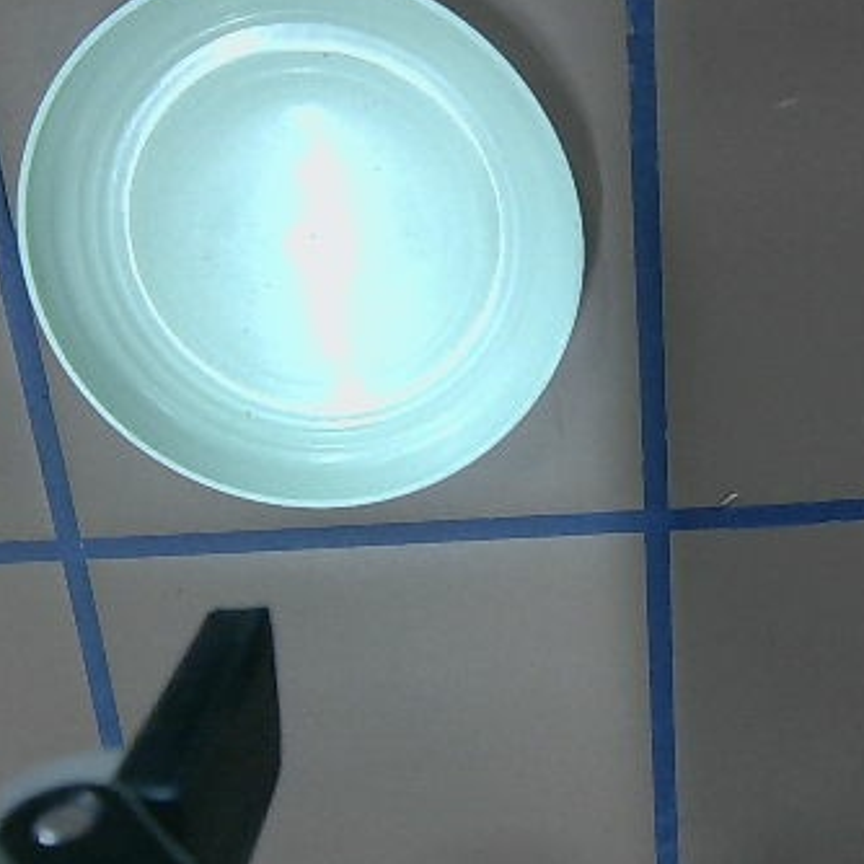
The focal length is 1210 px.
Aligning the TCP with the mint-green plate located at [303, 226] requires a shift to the left.
